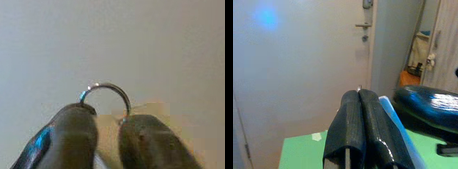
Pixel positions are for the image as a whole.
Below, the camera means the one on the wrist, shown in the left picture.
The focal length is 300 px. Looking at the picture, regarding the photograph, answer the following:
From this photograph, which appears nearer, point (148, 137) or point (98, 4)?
point (148, 137)

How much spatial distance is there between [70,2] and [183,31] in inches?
8.49

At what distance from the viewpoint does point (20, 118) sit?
473 mm

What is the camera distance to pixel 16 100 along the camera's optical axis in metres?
0.476

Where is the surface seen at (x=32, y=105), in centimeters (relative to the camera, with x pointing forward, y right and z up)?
(48.1, -13.2, -3.4)

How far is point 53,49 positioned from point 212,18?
0.310 meters

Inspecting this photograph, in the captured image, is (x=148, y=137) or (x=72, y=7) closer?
(x=148, y=137)

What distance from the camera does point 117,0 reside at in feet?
1.791

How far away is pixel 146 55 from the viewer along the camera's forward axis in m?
0.546

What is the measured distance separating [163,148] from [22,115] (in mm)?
433

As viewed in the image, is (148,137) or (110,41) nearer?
(148,137)

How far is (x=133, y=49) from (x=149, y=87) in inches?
2.83

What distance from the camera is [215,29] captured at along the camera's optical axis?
59.6cm

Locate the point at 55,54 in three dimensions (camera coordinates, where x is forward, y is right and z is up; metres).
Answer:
(0.504, -0.097, 0.050)

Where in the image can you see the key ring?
(104, 85)

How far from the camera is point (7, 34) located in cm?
48.8

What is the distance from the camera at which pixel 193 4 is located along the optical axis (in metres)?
0.591

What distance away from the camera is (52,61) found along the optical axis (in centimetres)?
50.1
